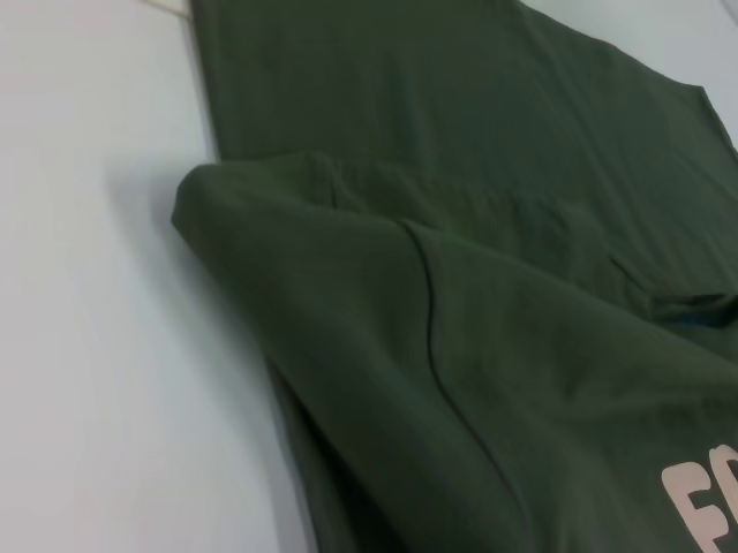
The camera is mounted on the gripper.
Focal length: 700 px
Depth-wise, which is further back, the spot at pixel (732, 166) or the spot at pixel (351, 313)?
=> The spot at pixel (732, 166).
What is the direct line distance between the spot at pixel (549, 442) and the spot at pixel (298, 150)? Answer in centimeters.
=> 14.4 centimeters.
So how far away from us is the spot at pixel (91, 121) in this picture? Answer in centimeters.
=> 22.7 centimeters.
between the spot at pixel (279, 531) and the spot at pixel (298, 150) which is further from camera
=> The spot at pixel (298, 150).
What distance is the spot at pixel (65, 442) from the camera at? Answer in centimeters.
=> 16.9 centimeters.
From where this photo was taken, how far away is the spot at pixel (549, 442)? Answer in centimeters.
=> 24.7 centimeters.
